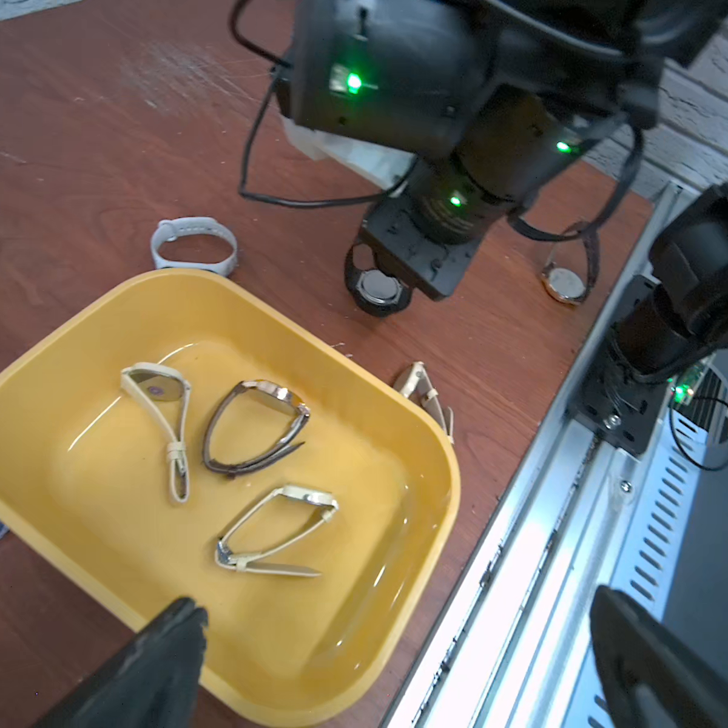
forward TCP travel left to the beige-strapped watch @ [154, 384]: 7.2 inches
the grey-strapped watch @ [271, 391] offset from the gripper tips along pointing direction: 7.1 inches
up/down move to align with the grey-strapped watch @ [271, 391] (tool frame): down 1.9 inches
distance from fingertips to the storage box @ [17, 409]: 9.6 inches
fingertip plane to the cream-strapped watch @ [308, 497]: 5.2 inches
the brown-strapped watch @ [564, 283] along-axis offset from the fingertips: 13.4 inches
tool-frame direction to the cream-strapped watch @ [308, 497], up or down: down
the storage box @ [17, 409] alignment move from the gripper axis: left 8.2 inches, then down 1.1 inches
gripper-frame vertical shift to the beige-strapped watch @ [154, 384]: down 1.8 inches
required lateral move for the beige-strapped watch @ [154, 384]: left
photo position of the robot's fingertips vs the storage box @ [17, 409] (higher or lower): lower
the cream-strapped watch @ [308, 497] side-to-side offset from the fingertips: left 2.4 inches
